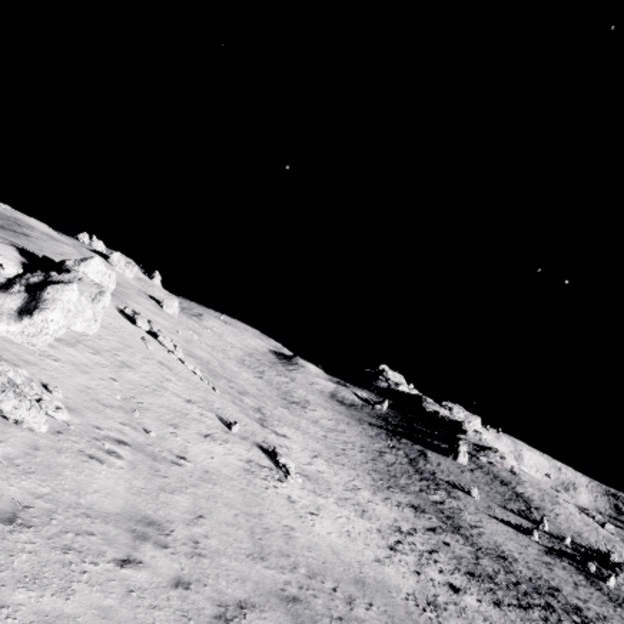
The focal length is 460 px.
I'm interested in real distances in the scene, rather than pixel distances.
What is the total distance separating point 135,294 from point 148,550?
53210 millimetres

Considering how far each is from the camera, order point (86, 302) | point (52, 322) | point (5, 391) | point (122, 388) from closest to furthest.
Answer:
point (5, 391) → point (52, 322) → point (122, 388) → point (86, 302)

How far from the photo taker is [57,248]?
53.1 meters

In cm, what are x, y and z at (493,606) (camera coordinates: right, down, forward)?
(853, 1409, 2221)

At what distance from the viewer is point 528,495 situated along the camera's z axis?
69.7m

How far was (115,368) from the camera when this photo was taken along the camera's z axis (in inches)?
726

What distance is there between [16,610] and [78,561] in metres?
1.69

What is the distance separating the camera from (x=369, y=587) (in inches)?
610

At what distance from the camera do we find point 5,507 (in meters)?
6.90

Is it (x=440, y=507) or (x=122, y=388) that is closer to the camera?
(x=122, y=388)

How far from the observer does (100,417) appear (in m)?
13.7

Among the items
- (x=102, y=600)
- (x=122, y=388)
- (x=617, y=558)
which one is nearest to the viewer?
(x=102, y=600)

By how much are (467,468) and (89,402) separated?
2721 inches

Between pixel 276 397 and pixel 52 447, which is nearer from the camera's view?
pixel 52 447

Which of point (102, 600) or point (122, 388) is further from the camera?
point (122, 388)

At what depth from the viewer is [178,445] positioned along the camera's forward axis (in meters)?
16.4

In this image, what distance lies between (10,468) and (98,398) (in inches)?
286

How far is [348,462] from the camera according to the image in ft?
146

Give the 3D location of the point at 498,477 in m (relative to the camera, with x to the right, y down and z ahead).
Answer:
(28.99, 26.23, 73.70)

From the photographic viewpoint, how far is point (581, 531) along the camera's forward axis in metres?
62.7

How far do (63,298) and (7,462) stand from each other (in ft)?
26.4

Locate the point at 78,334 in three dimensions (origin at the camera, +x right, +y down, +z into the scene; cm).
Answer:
(-984, 99, 1847)

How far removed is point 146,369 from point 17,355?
26.0 feet
